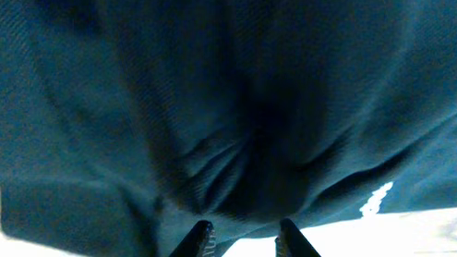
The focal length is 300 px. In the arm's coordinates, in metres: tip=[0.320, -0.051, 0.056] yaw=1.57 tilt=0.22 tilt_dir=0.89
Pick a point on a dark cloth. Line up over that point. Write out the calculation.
Dark cloth: at (167, 100)
Going straight down, the gripper lands at: (222, 164)
Gap right in the picture ≈ -0.018 m
Gap up in the picture ≈ 0.031 m
Picture right, in the arm's axes = (cos(yaw), sin(yaw)) = (cos(1.57), sin(1.57)) = (0.001, 1.000)
Picture up, in the arm's axes = (-sin(yaw), cos(yaw)) = (-1.000, 0.001)
Move = gap right × picture right + gap up × picture up = -0.018 × (0.001, 1.000) + 0.031 × (-1.000, 0.001) = (-0.031, -0.018) m
New position = tip + move = (0.320, -0.051) + (-0.031, -0.018) = (0.289, -0.069) m
Distance to move = √((-0.031)² + (-0.018)²) = 0.036 m
Already lined up (within 0.02 m)? 0.036 ≥ 0.02, so no
